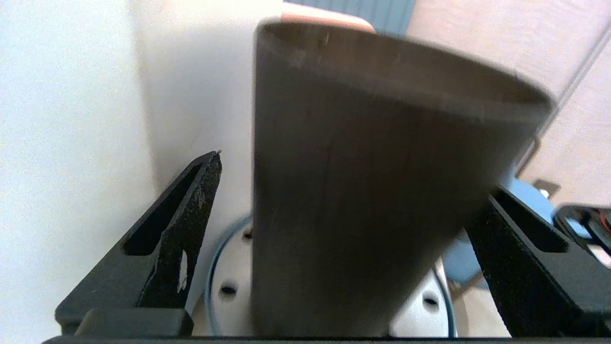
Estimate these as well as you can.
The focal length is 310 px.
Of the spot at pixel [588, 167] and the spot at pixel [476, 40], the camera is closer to the spot at pixel [476, 40].
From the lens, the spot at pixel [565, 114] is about 1.047 meters away.
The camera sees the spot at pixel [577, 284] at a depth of 0.074 meters.
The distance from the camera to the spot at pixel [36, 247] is 0.122 meters.
